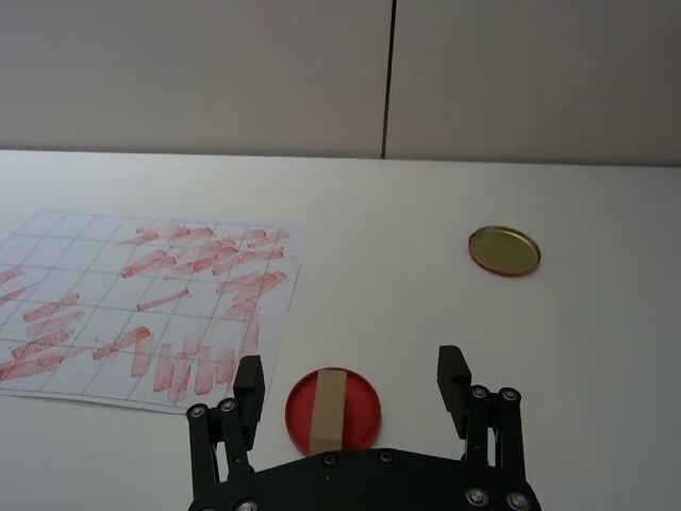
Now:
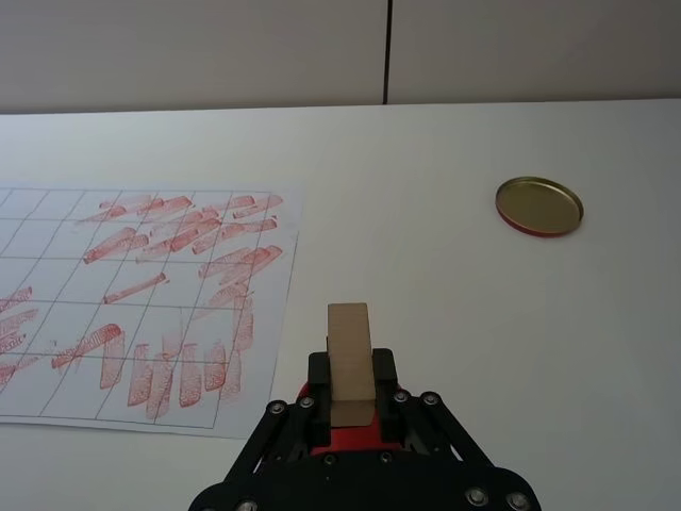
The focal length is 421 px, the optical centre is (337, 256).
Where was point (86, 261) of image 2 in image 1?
[124, 276]
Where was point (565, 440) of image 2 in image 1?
hidden
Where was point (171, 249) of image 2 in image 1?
[195, 270]
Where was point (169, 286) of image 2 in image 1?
[191, 300]
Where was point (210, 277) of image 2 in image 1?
[225, 294]
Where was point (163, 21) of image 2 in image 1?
[201, 85]
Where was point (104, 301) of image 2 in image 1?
[137, 309]
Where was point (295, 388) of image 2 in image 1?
[287, 385]
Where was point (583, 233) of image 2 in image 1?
[540, 275]
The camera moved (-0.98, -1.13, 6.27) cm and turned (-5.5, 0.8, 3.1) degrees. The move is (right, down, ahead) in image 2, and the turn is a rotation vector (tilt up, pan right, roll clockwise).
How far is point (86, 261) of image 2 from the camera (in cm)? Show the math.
In image 1: (124, 276)
Lens distortion: small
Corrected for the turn = (124, 276) rotated by (5.5, -0.8, -3.1) degrees = (117, 247)
Shift in x = 117 - 86 = 31 px
Pixels from centre = 117 - 337 = -220 px
Depth = (focal length * move right - pixels from centre * move ahead) / shift = (421 * (-0.98) - (-220) * 6.27) / 31 = (-412.58 - (-1379.4)) / 31 = 966.82 / 31 = 31.2 cm
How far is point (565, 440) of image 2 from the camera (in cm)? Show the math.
In image 1: hidden, so can't triangulate
Depth ≈ 22.3 cm
